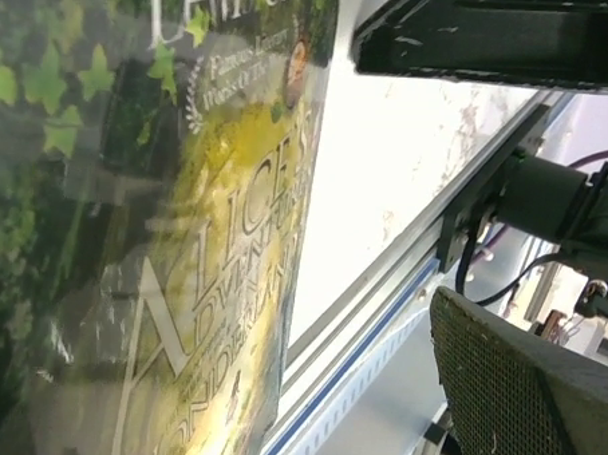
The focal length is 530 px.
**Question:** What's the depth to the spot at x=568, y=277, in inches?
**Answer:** Roughly 53.8 inches

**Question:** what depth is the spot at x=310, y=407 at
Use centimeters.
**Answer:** Roughly 32.0 centimeters

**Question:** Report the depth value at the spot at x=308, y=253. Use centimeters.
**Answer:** Roughly 23.8 centimeters

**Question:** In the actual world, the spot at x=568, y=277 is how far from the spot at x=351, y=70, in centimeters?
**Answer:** Roughly 134.9 centimeters

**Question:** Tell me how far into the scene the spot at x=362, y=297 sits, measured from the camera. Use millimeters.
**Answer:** Roughly 321 millimeters

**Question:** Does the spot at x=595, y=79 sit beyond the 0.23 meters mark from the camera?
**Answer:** No

